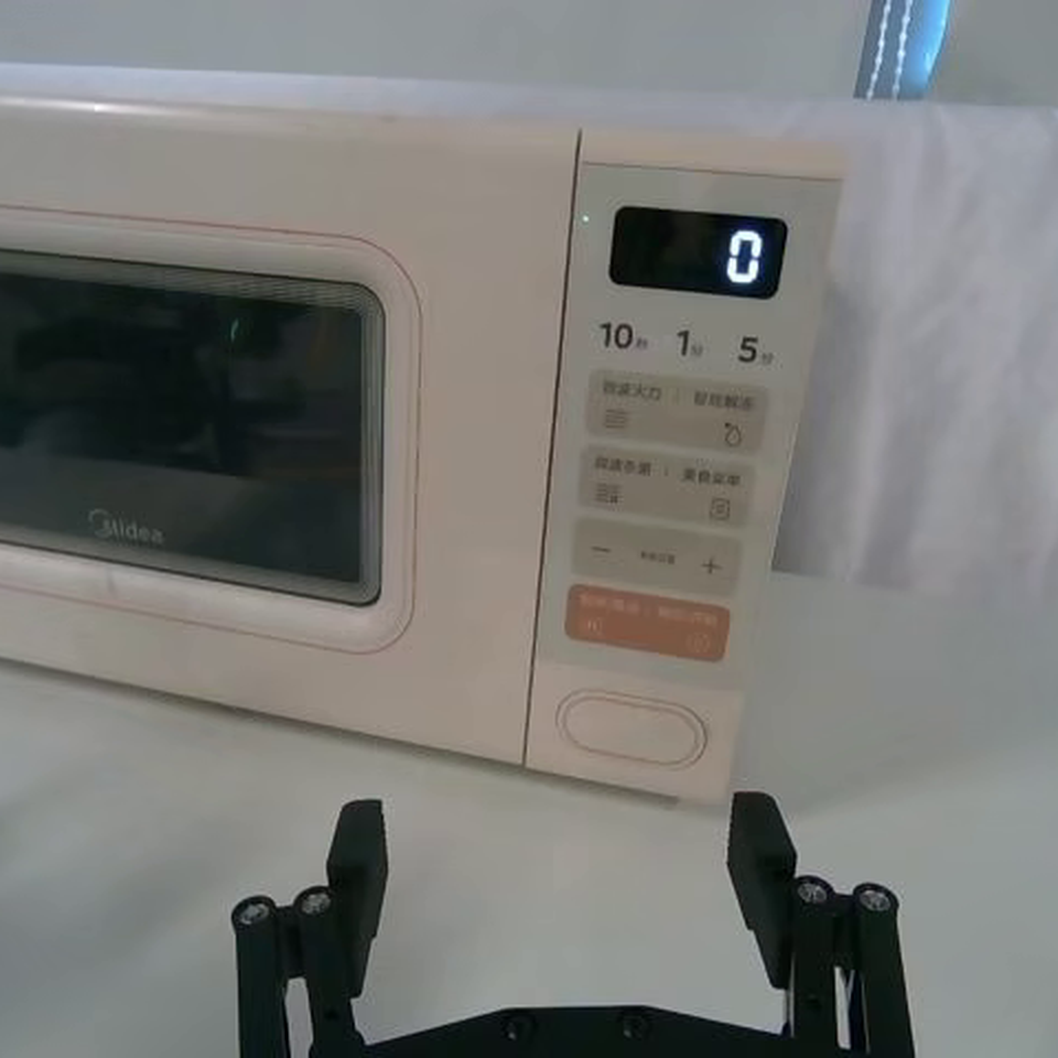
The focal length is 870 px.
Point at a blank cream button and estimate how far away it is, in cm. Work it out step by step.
Position in the image: (633, 730)
Edge pixels: (556, 715), (706, 741)
Span in the image = √((706 - 556)² + (741 - 715)²) = 152 px
Real span ≈ 5.9 cm
Distance = focal length · real span / span in the image = 870 · 5.9 / 152 = 33.8 cm
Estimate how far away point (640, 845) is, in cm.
34.0
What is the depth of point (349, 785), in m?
0.356
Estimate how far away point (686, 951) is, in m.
0.296
